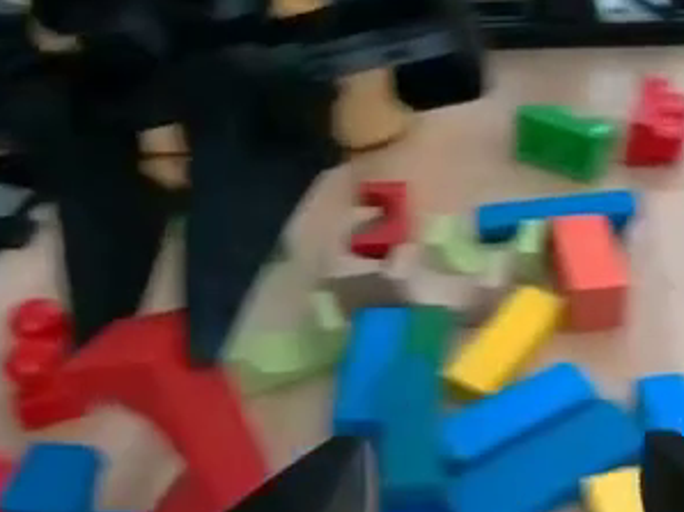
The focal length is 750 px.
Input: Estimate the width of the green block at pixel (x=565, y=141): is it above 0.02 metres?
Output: Yep.
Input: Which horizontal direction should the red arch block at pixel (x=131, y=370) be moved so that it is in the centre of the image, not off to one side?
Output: Right.
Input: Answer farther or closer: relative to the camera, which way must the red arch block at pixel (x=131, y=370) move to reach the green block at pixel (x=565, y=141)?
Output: Farther.
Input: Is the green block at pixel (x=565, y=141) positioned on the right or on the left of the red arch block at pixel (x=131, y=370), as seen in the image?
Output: Right.
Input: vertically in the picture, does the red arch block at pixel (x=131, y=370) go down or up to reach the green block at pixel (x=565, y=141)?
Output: Up.
